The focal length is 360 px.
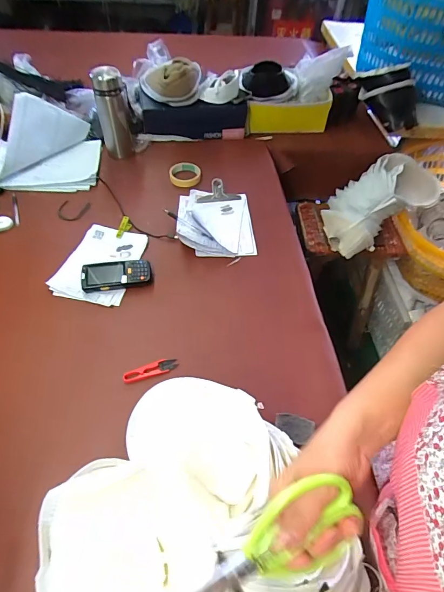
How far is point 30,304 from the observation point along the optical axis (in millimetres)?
766

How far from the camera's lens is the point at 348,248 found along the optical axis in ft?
3.423

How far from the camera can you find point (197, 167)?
1.025 m

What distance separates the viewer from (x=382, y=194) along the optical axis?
3.422ft

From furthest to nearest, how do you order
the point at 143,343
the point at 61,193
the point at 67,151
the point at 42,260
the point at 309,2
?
the point at 309,2 > the point at 67,151 > the point at 61,193 > the point at 42,260 > the point at 143,343

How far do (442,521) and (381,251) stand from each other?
100.8 cm

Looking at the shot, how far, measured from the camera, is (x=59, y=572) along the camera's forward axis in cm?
36.4

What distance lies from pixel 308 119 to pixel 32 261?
2.905 feet

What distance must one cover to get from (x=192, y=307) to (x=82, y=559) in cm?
44.0

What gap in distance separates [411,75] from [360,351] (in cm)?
94.1

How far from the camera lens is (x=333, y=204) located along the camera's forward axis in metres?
1.109

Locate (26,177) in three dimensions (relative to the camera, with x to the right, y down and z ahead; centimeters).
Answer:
(-53.9, -32.6, 98.4)

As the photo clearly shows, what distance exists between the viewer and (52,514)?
15.19 inches

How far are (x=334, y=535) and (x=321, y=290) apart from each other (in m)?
1.165

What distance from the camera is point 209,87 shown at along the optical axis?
105.1 cm

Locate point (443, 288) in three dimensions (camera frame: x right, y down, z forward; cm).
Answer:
(70.8, -2.3, 114.2)

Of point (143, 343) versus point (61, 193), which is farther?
point (61, 193)

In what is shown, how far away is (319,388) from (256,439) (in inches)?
9.20

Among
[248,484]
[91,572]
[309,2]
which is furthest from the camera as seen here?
[309,2]

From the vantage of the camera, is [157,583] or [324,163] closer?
[157,583]

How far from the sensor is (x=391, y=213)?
3.506 ft

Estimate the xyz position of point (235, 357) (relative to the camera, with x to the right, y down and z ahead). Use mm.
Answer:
(26, 118, 683)

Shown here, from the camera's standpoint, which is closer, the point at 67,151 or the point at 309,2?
the point at 67,151
